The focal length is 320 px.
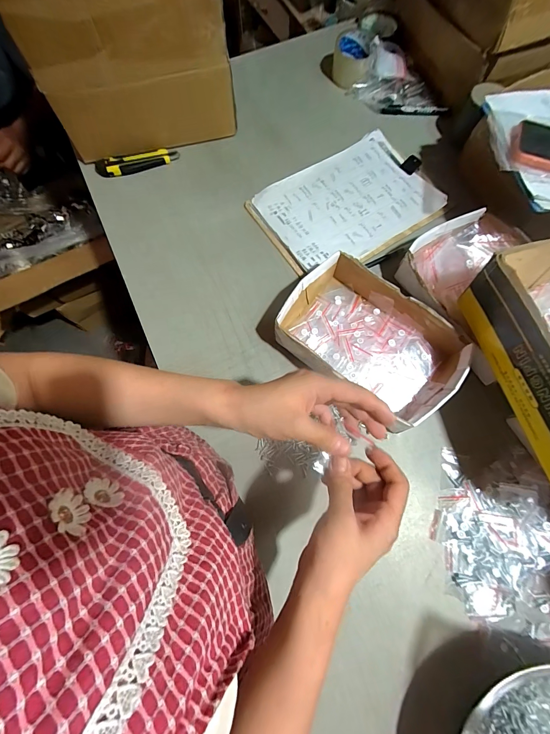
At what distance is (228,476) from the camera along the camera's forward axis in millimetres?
381

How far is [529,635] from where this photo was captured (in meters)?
0.40

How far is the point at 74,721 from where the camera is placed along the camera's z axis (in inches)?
5.11

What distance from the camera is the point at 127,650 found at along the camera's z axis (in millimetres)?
157

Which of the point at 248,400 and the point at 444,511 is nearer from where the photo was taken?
the point at 248,400

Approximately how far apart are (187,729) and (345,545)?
0.15 metres

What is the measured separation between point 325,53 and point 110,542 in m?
0.91

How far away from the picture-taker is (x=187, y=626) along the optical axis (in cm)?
19.1

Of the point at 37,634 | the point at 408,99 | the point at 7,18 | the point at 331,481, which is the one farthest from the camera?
the point at 408,99

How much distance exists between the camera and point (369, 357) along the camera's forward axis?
477 millimetres

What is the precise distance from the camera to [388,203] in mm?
567

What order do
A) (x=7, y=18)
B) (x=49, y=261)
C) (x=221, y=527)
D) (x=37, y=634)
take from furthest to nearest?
(x=49, y=261) > (x=7, y=18) > (x=221, y=527) > (x=37, y=634)

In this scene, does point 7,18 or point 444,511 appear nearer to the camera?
point 444,511

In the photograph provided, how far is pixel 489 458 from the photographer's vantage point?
1.490 ft

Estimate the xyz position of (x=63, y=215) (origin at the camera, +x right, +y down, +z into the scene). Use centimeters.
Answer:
(-76.8, -54.9, 115.2)

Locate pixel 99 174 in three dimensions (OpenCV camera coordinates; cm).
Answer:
(-35.4, -38.8, 64.2)

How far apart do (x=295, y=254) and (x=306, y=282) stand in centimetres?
10.0

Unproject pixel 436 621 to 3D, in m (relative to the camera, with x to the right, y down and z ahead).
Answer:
(0.205, 0.322, 0.403)

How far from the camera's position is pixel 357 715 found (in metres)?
0.38

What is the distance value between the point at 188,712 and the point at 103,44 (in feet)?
2.64

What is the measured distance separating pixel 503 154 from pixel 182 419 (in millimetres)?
555

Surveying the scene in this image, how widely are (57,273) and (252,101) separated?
2.545 feet

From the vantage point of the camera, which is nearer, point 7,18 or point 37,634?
point 37,634
